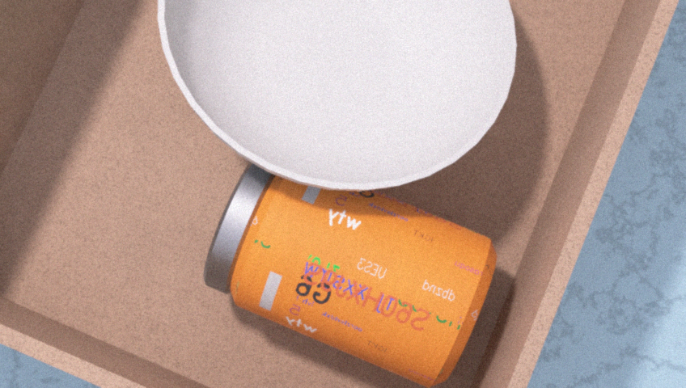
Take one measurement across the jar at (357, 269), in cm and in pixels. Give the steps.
True span: about 13.1 cm
Endpoints: (223, 212), (476, 320)
Span in pixels = sqrt((476 - 223)^2 + (320 - 212)^2) = 275 px
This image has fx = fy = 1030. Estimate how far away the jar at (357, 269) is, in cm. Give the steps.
Distance from the camera = focal length * true span / span in pixels = 1030 * 13.1 / 275 = 49.1 cm
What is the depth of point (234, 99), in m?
0.525
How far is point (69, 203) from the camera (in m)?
0.575
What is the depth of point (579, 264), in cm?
57.2
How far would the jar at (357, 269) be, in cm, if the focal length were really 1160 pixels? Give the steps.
Distance from the camera = focal length * true span / span in pixels = 1160 * 13.1 / 275 = 55.3 cm
